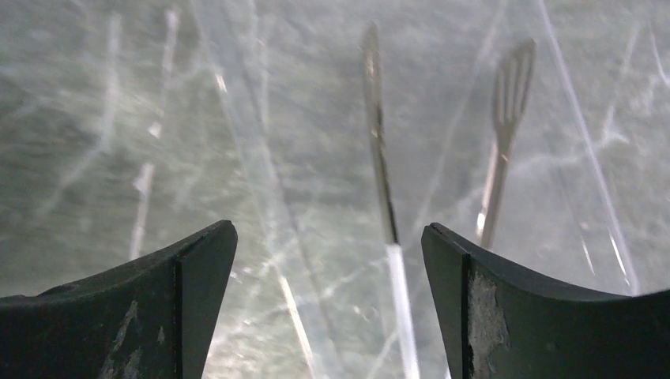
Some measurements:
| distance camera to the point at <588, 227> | 26.9 centimetres |
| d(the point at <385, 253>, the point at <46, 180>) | 24.5 centimetres |
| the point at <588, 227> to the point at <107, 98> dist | 37.5 centimetres |
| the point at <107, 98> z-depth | 24.1 centimetres |
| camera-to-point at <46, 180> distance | 23.6 centimetres |
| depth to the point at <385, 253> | 25.5 centimetres |
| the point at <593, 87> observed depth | 27.3 centimetres |
